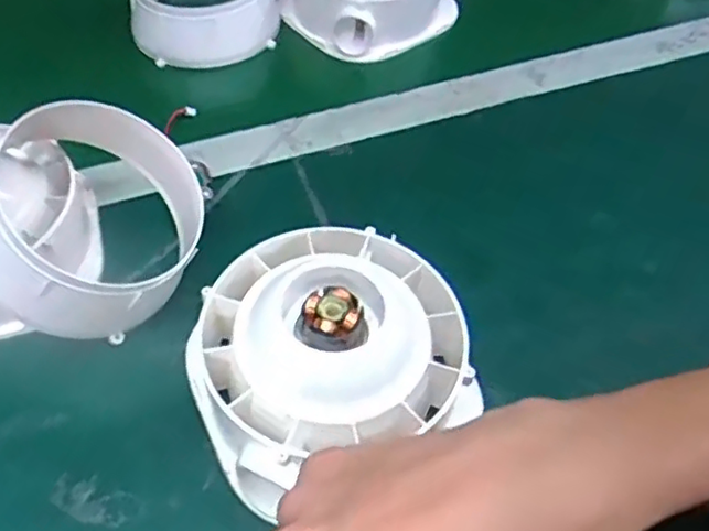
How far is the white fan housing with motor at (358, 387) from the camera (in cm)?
35.6
